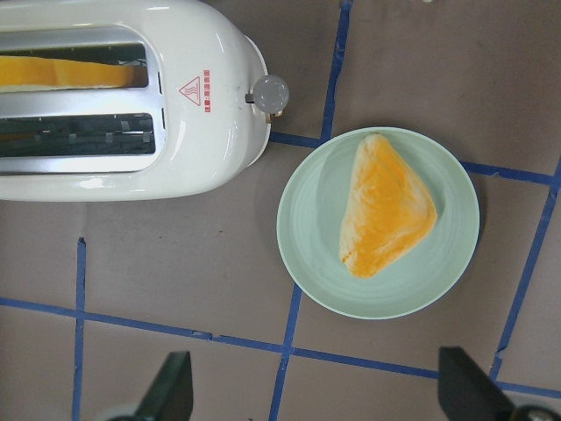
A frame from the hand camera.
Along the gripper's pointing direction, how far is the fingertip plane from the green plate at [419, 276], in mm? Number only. 268
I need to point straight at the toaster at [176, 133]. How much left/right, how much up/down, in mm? left: 80 and up: 98
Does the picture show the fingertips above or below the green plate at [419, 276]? below
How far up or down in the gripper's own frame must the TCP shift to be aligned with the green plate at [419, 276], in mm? down: 37
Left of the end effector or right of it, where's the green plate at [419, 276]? right
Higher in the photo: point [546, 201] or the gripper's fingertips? point [546, 201]
